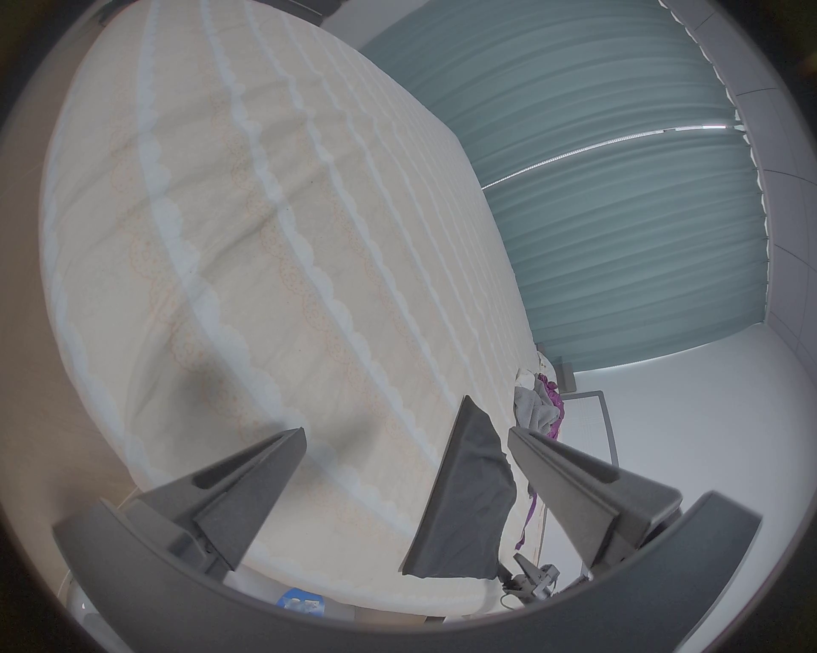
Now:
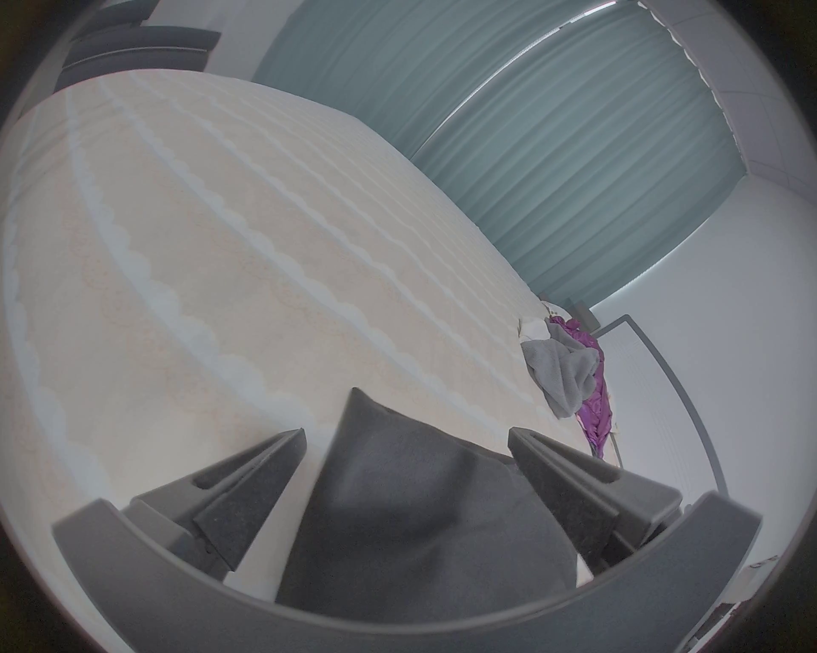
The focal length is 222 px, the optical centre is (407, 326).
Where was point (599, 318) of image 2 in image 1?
[578, 383]
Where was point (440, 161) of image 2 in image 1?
[508, 200]
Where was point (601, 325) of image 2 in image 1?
[577, 391]
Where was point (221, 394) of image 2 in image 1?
[441, 390]
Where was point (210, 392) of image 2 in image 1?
[439, 389]
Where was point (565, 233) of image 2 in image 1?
[581, 304]
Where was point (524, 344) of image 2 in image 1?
[516, 388]
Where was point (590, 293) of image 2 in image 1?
[580, 360]
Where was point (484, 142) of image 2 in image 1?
[552, 201]
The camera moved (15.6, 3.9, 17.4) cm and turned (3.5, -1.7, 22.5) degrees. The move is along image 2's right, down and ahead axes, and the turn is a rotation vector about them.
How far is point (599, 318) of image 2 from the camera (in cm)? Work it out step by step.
Match in image 1: (578, 383)
Lens distortion: too large to triangulate
Estimated depth ≈ 131.2 cm
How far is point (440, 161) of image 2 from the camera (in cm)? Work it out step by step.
Match in image 1: (508, 200)
Lens distortion: too large to triangulate
Estimated depth ≈ 119.5 cm
